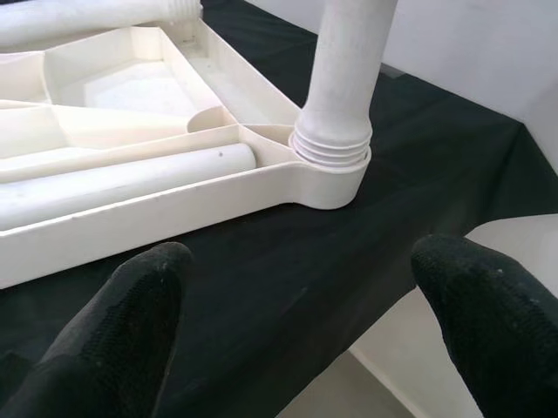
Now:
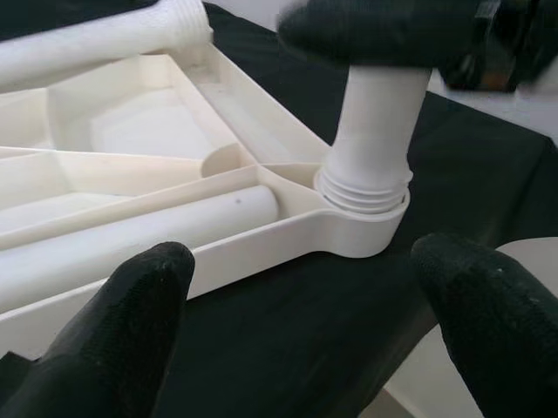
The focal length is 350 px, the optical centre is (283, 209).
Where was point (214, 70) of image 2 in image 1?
[204, 45]
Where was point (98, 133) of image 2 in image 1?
[93, 96]
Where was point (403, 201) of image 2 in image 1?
[366, 157]
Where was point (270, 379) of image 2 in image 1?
[242, 304]
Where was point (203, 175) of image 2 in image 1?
[189, 130]
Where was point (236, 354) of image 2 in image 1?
[213, 283]
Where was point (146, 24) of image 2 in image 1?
out of view
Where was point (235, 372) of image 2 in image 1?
[211, 297]
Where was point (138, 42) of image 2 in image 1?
[132, 13]
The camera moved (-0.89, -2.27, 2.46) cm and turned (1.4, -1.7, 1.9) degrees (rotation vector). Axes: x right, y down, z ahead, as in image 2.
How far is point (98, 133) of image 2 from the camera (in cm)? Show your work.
In image 1: (93, 96)
Lens distortion: small
Corrected for the turn = (93, 96) rotated by (-1.4, 1.7, -1.9) degrees = (104, 113)
Shift in y = 113 - 133 = -20 px
Pixels from centre = 113 - 209 = -96 px
Depth = (focal length × move down - pixels from centre × move ahead) / shift = (350 × (-2.27) - (-96) × 2.46) / (-20) = (-794.5 - (-236.16)) / (-20) = -558.34 / (-20) = 27.9 cm
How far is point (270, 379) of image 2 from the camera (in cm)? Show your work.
In image 1: (242, 304)
Lens distortion: small
Corrected for the turn = (242, 304) rotated by (-1.4, 1.7, -1.9) degrees = (256, 314)
Shift in y = 314 - 379 = -65 px
Pixels from centre = 314 - 209 = 105 px
Depth = (focal length × move down - pixels from centre × move ahead) / shift = (350 × (-2.27) - 105 × 2.46) / (-65) = (-794.5 - 258.3) / (-65) = -1052.8 / (-65) = 16.2 cm
